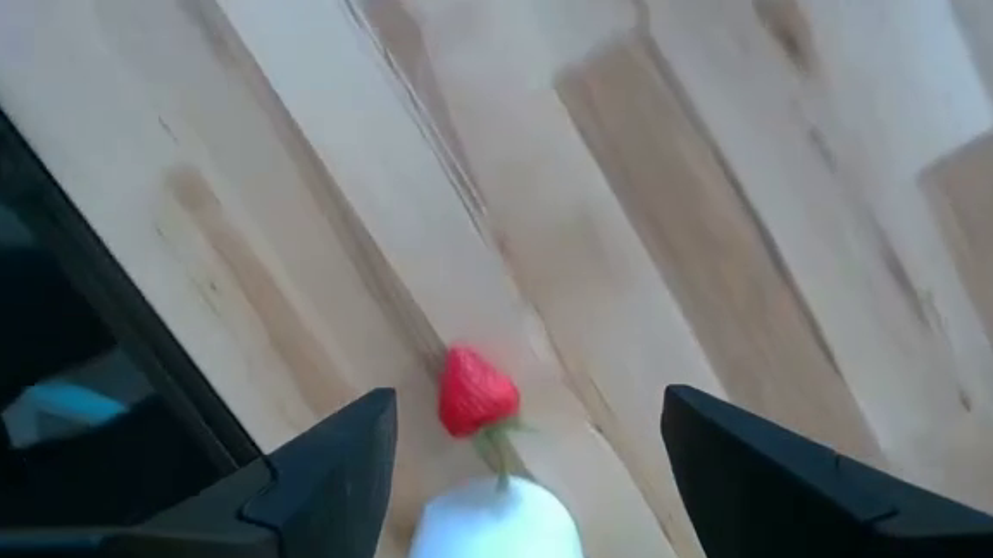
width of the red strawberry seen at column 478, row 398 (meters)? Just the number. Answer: 0.030
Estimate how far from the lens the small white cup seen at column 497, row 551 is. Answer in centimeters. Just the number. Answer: 18.9
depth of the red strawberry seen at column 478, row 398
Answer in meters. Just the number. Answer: 0.207
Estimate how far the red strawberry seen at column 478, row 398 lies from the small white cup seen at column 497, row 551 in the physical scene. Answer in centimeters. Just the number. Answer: 5.3
